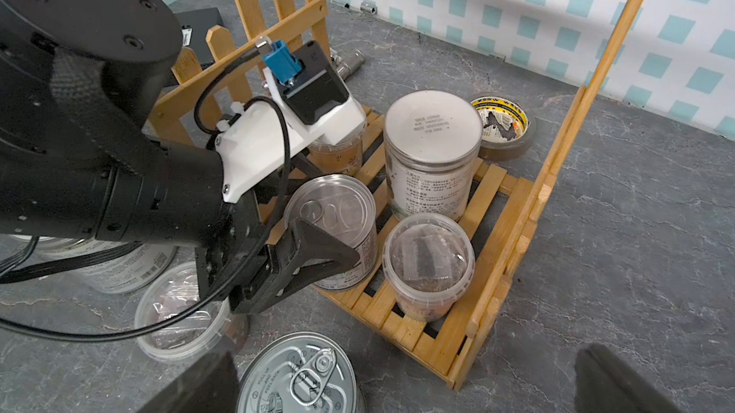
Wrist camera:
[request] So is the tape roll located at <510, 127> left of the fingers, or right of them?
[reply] That's right.
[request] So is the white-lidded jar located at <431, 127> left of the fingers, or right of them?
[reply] That's right.
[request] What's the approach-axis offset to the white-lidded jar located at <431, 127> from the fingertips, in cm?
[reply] Around 23.2 cm to go.
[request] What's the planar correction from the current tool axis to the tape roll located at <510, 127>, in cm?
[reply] You'd move 13.4 cm to the right and 7.1 cm down.
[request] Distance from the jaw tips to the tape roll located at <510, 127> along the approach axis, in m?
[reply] Approximately 0.385 m.
